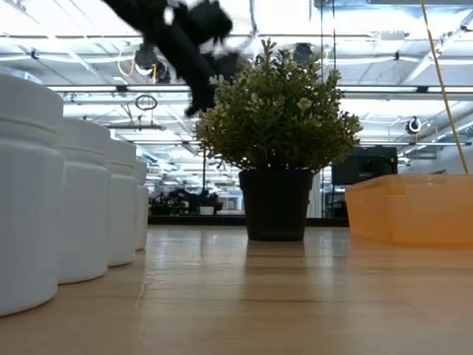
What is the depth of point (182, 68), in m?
0.521
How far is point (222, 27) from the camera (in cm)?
56.2
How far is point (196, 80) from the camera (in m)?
0.530
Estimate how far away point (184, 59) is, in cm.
52.1
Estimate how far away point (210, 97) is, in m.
0.571
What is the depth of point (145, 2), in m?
0.487
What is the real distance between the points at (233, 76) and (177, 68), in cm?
11.3
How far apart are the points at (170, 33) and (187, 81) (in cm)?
7.6
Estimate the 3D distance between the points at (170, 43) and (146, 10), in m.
0.057
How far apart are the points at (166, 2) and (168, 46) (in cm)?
6.5
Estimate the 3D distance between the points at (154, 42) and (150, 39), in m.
0.020
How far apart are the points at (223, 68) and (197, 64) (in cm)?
7.4
